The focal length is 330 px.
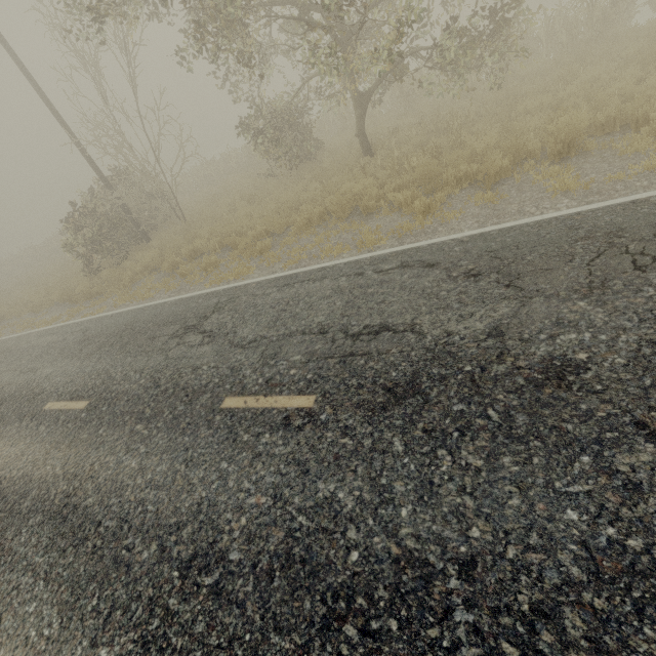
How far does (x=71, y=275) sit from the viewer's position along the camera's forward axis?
59.9ft

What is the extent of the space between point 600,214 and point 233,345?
606 centimetres

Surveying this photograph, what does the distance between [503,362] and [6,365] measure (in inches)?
537

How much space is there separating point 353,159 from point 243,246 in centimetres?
626

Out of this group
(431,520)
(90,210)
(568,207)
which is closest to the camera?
(431,520)

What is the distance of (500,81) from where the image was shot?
9.55 meters

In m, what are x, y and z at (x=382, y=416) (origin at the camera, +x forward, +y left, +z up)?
(3.53, -0.59, -0.95)

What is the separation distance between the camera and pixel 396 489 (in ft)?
9.61

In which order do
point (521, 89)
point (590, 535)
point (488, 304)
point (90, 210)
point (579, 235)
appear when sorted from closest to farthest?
point (590, 535) → point (488, 304) → point (579, 235) → point (521, 89) → point (90, 210)

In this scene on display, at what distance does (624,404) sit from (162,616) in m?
4.40

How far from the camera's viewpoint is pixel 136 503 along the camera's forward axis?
157 inches

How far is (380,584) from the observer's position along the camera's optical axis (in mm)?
2475

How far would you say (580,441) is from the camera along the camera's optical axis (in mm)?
2643

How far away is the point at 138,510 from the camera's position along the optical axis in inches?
153

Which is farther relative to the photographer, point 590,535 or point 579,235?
point 579,235

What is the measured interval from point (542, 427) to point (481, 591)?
1370 mm

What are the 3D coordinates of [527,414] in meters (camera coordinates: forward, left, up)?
(2.96, -1.80, -0.78)

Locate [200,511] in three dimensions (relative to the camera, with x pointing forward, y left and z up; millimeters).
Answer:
(3549, 1381, -1991)

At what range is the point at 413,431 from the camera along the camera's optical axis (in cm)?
327

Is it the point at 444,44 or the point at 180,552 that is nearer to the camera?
the point at 180,552

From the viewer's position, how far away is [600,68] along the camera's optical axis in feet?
30.3

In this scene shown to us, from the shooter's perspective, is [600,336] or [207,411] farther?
[207,411]

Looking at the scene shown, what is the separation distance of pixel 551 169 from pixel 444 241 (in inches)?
107
